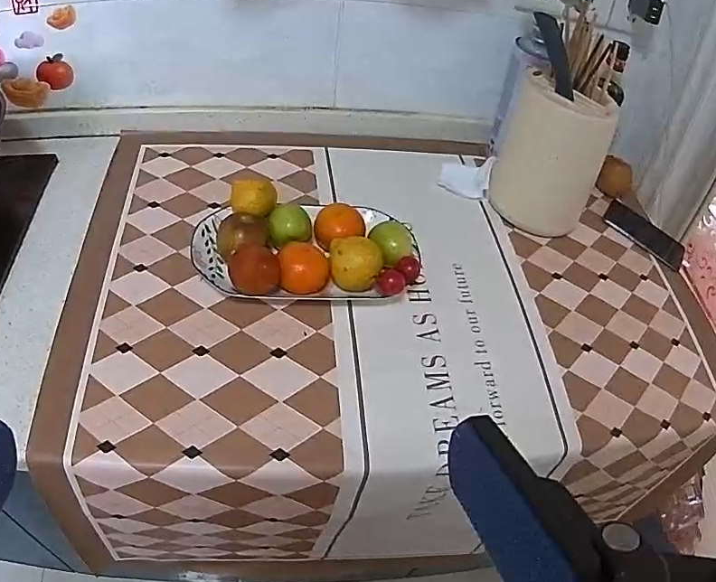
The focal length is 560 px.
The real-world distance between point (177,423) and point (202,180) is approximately 39 cm.
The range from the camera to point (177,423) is 51 cm.
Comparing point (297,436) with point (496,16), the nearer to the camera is point (297,436).
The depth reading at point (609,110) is 68 cm.
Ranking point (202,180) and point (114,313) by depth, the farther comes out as point (202,180).
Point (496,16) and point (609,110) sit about 23 cm from each other.
